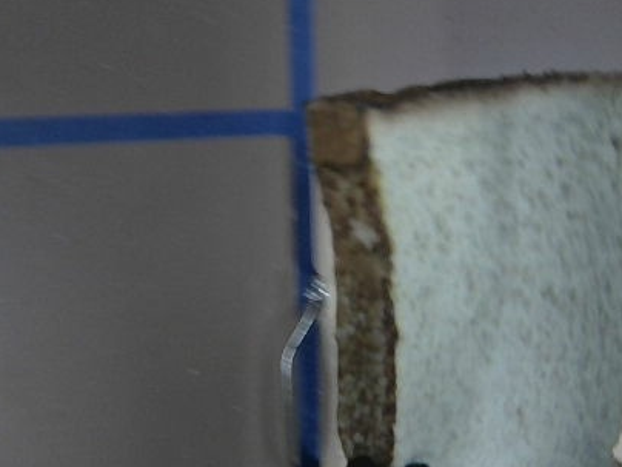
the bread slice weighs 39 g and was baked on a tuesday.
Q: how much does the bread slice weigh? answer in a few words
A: 39 g
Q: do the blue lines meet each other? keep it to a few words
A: yes, they do
Q: How much distance separates the camera from pixel (418, 267)? Use centimeters. No need to be exact. Return JSON.
A: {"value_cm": 15}
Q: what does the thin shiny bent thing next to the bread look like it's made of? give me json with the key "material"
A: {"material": "metal"}
Q: Estimate the depth separation of pixel (125, 253) relative to pixel (348, 421). Use centimeters. No need to be exact. Return JSON.
A: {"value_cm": 11}
Q: what depth is the bread at (502, 310) at
Use centimeters. No need to be exact. Return JSON.
A: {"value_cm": 17}
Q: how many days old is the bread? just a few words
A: can't tell from the photo
